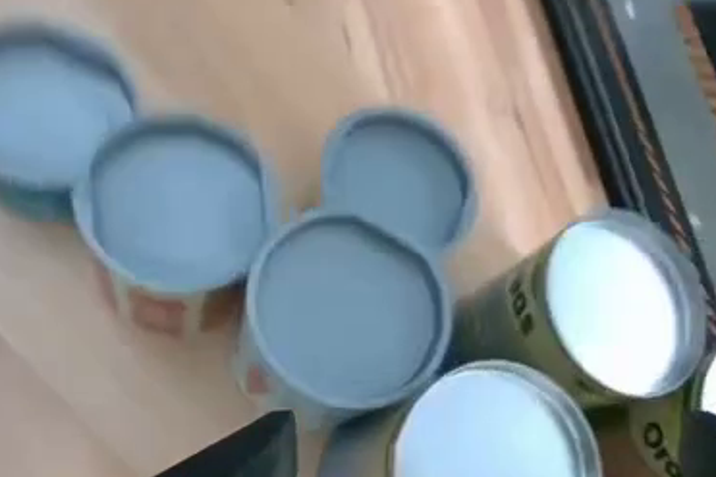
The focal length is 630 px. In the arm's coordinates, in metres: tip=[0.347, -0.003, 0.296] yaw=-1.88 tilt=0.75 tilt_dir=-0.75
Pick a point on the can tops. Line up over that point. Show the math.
Can tops: at (348, 306)
Going straight down, the gripper lands at: (370, 469)
Offset right in the picture: about -0.009 m
Offset up in the picture: about 0.050 m
Picture right, in the arm's axes = (cos(yaw), sin(yaw)) = (cos(-1.88), sin(-1.88)) = (-0.304, -0.953)
Picture up, in the arm's axes = (-sin(yaw), cos(yaw)) = (0.953, -0.304)
Move = offset right * picture right + offset up * picture up = -0.009 * (-0.304, -0.953) + 0.050 * (0.953, -0.304) = (0.050, -0.007) m
Goal = tip + move = (0.347, -0.003) + (0.050, -0.007) = (0.397, -0.010) m
Length of the move = sqrt(0.050^2 + (-0.007)^2) = 0.050 m
Lined up already (within 0.02 m)? 0.050 >= 0.02, so no
